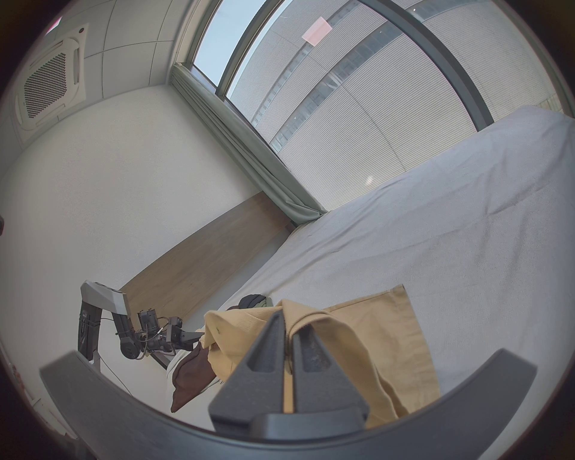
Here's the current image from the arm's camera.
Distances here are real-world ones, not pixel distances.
The vector from the spot at pixel (309, 216) to the spot at pixel (324, 176) has a length of 34 cm.
As far as I can tell, the spot at pixel (241, 172) is 138 cm from the camera.
The nearer to the camera, of the spot at pixel (315, 160) and the spot at pixel (293, 228), is the spot at pixel (315, 160).
Measured from the camera, the spot at pixel (309, 216) is 123 cm away.
The scene depth at the spot at pixel (160, 126) is 101 cm.
The spot at pixel (223, 106) appears at a camera distance of 108 cm.
The camera sees the spot at pixel (324, 176) at a depth of 112 cm.
